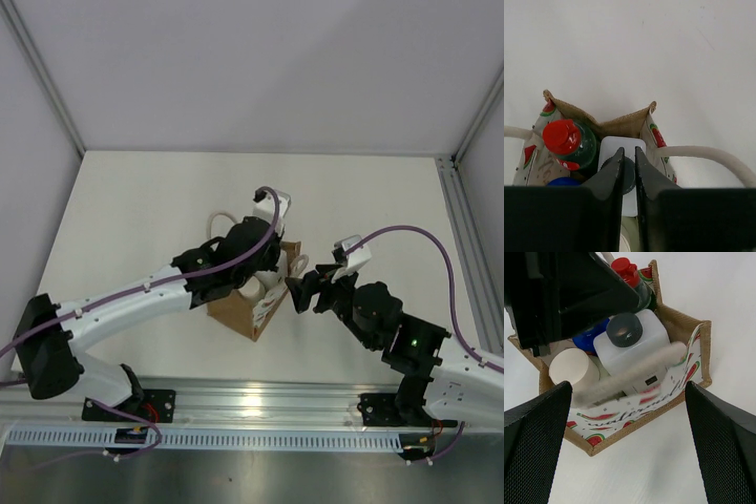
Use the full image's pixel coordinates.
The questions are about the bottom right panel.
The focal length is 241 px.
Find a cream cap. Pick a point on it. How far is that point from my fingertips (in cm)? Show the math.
Where the fingertips would meet: at (628, 386), depth ≈ 14.9 cm
Cream cap: at (574, 368), depth ≈ 26.0 cm
Ahead = object depth − fingertip depth = 26.0 − 14.9 = 11.1 cm
Right of the fingertips ≈ -6.0 cm
Down from the fingertips ≈ -0.7 cm
Distance = √(ahead² + right² + down²) = √(11.1² + (-6.0)² + (-0.7)²) = 12.6 cm
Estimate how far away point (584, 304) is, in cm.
16.9
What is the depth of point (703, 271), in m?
0.48
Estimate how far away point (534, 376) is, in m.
0.45
